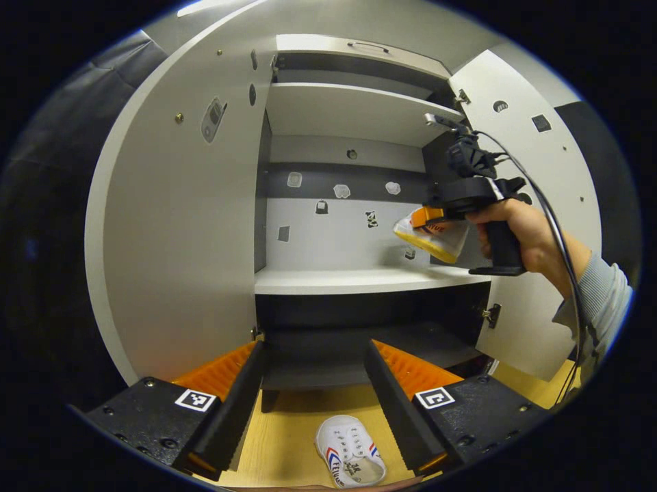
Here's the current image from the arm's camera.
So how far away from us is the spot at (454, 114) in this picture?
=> 0.398 meters from the camera.
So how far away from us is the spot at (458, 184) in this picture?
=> 0.231 meters from the camera.
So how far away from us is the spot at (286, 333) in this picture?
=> 0.531 meters from the camera.
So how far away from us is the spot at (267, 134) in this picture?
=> 0.467 meters from the camera.
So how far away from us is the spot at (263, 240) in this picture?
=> 0.541 meters from the camera.
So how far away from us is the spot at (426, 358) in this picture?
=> 0.384 meters from the camera.
